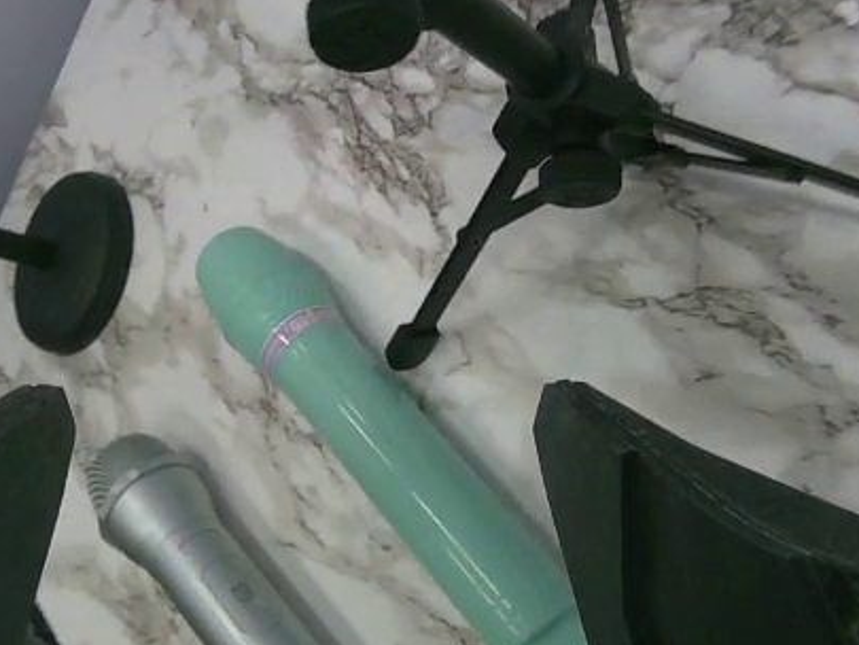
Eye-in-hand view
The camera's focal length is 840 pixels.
Vertical direction of the small black stand at <73, 251> from the silver microphone at <149, 495> in the frame: up
To be horizontally centred in the photo, the small black stand at <73, 251> would need to move right.
Horizontally, the silver microphone at <149, 495> falls on this side of the gripper in the photo: left
